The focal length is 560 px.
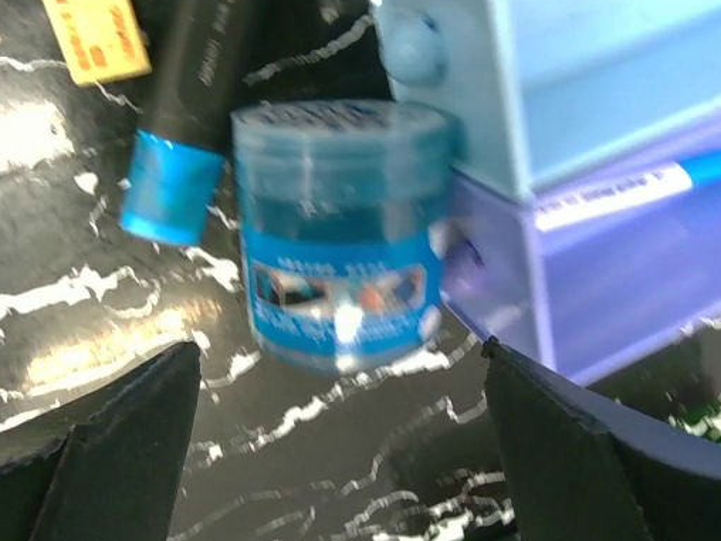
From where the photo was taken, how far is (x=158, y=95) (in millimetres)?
164

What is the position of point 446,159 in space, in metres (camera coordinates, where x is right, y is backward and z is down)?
(0.024, -0.161, -0.032)

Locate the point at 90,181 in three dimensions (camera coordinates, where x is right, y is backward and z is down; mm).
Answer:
(-89, -180, -29)

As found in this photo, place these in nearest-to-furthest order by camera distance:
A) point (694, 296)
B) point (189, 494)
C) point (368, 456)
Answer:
point (694, 296) < point (189, 494) < point (368, 456)

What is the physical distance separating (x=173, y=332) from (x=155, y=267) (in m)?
0.028

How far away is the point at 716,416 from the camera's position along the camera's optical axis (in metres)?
0.353

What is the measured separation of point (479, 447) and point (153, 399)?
0.217 meters

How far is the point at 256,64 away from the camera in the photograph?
0.183 metres

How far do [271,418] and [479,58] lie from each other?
170 mm

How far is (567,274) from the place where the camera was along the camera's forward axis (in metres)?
0.233

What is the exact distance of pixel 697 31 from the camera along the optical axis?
22.2 centimetres

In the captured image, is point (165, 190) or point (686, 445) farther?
point (165, 190)

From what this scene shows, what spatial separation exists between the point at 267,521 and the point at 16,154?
0.194 meters

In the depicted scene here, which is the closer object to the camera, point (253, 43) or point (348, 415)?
point (253, 43)

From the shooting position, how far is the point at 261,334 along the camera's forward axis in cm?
17.3

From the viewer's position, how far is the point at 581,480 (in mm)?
89

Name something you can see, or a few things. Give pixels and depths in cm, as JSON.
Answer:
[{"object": "blue-capped white marker", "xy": [639, 186], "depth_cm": 24.1}, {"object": "round blue roll", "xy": [345, 240], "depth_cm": 15.0}, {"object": "purple bin", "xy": [680, 277], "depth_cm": 21.5}]

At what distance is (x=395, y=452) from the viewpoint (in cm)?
27.3
